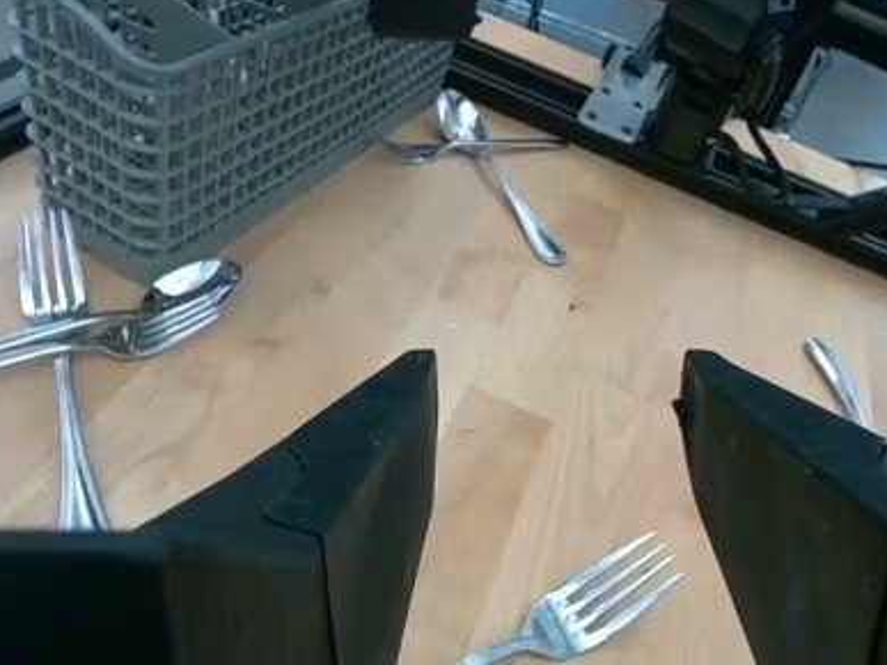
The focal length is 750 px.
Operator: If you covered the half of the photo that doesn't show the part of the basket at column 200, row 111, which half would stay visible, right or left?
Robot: Left
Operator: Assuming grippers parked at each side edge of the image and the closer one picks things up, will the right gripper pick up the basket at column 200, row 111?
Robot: No
